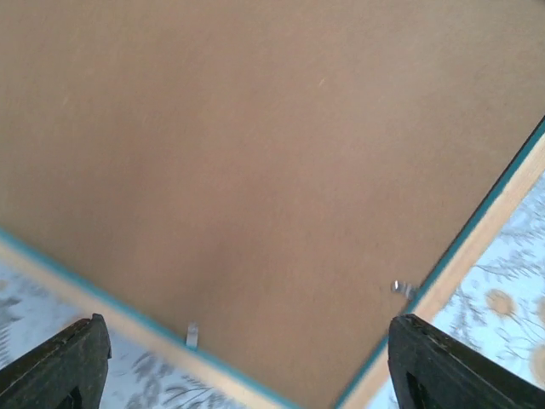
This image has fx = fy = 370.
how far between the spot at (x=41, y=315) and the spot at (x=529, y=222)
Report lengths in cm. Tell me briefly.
46.8 centimeters or so.

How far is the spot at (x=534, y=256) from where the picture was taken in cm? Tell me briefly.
32.5 centimeters or so.

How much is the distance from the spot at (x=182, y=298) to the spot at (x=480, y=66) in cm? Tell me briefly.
approx 24.2 centimeters

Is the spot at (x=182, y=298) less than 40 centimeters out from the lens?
Yep

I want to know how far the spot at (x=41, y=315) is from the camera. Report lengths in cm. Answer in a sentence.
Its depth is about 35.4 centimeters.

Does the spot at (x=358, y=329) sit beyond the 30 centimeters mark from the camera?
Nope

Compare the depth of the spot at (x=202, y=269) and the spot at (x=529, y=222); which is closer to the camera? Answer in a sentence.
It looks like the spot at (x=202, y=269) is nearer.

